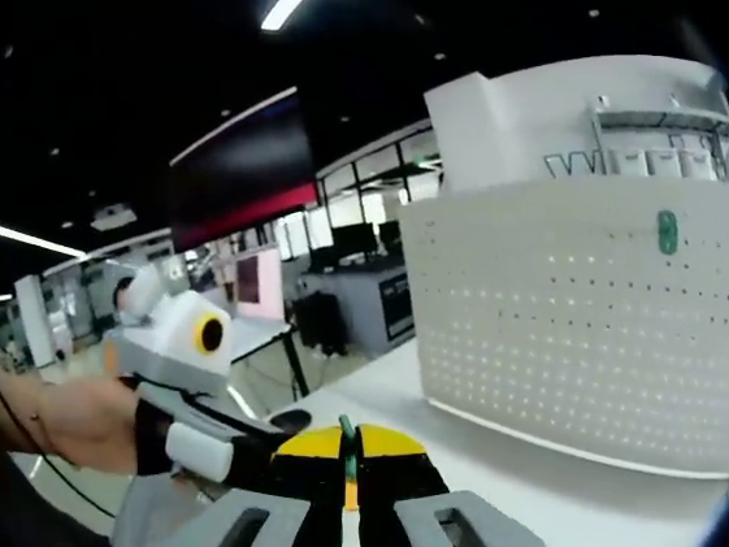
the pegboard seen at [567, 326] z-depth (inches)	10.4
point-to-point distance the pegboard seen at [567, 326]–the spot at [237, 230] (inches)	31.1
the spot at [395, 420] depth from viewpoint (inches)	18.0
the spot at [484, 495] z-depth (inches)	9.7
farther from viewpoint the spot at [339, 229] vs the spot at [198, 272]	spot at [198, 272]
the spot at [237, 230] distance from lens (inches)	28.7
distance the spot at [339, 229] to the spot at [355, 234] (inches)	7.4
